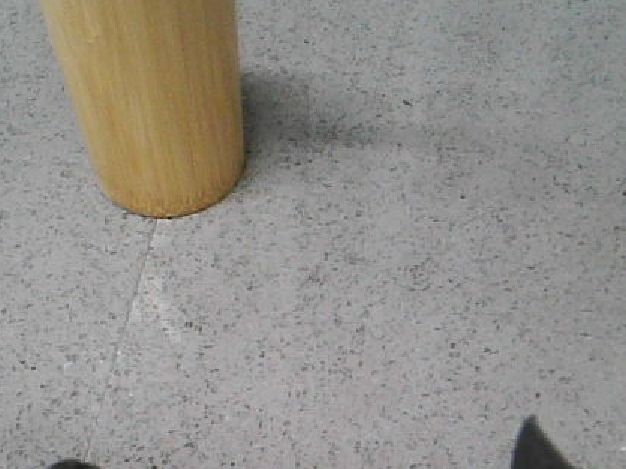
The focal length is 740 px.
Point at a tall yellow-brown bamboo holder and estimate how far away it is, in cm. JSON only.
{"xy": [144, 36], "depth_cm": 28.6}
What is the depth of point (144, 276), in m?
0.36
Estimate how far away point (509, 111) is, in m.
0.42
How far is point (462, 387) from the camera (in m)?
0.32
